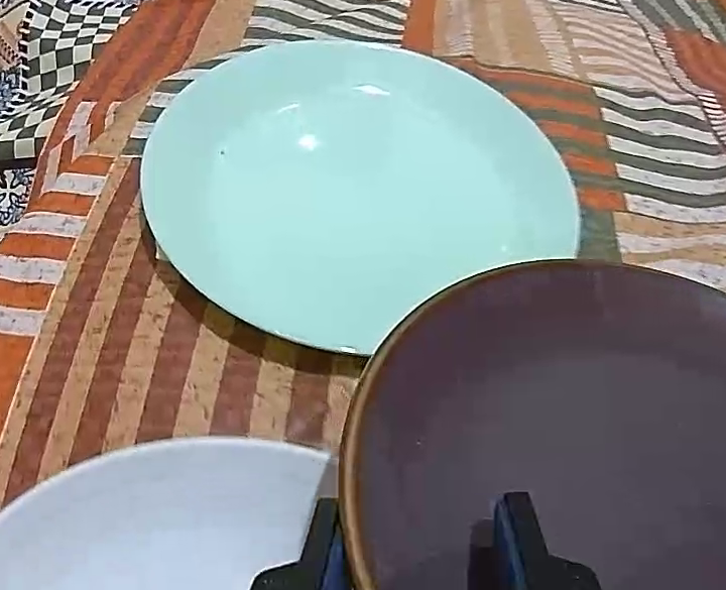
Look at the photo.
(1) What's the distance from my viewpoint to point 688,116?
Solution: That's 324 millimetres.
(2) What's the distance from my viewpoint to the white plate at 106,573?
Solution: That's 149 millimetres.
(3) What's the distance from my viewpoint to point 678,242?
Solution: That's 256 millimetres.
